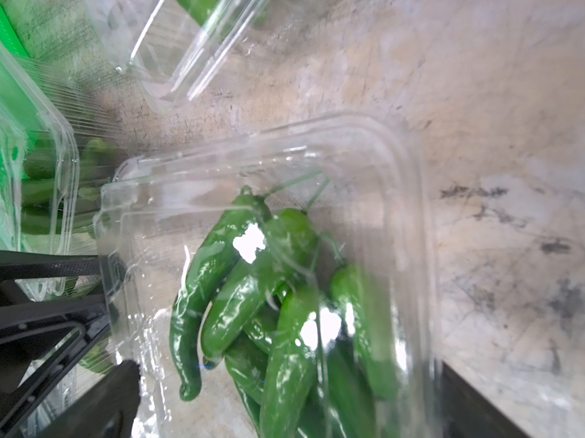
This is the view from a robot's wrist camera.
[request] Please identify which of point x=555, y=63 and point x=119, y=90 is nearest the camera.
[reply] point x=555, y=63
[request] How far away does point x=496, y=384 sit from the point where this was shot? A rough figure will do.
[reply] 12 cm
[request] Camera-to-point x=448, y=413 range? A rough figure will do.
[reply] 9 cm
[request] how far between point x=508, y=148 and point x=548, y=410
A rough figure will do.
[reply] 9 cm
